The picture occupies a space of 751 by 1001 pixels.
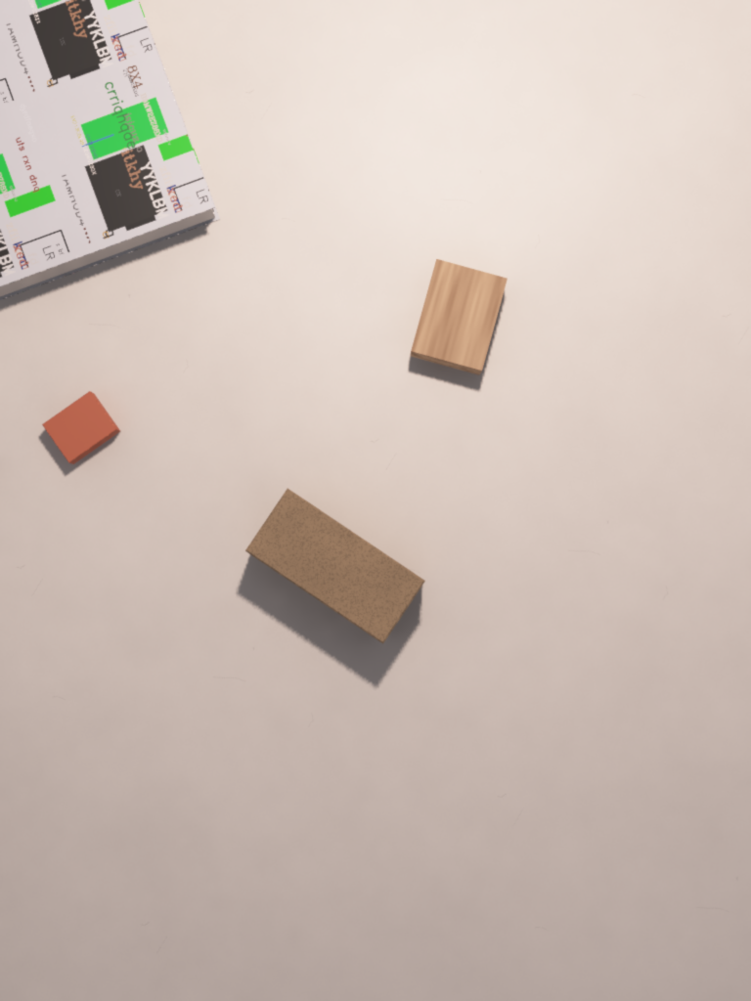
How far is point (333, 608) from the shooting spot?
727 millimetres

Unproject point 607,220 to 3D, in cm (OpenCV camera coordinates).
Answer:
(12.2, -14.7, 77.0)

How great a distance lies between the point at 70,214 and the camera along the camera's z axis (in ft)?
2.439

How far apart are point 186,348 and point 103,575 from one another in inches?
4.97

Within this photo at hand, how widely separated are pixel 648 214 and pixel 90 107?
0.294m

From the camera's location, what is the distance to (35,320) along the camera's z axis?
2.520 feet

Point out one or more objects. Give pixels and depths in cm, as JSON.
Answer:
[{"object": "box", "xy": [334, 565], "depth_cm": 72.7}]

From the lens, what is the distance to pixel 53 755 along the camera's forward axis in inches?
29.93

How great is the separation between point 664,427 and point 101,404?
11.60 inches

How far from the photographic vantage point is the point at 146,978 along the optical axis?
29.77 inches

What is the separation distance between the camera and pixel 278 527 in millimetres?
728

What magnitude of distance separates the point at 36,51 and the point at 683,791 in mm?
505

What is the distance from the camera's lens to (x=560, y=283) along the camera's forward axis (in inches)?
30.26

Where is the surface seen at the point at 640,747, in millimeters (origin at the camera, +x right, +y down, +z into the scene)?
(137, 128, 760)

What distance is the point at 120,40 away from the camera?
747 mm
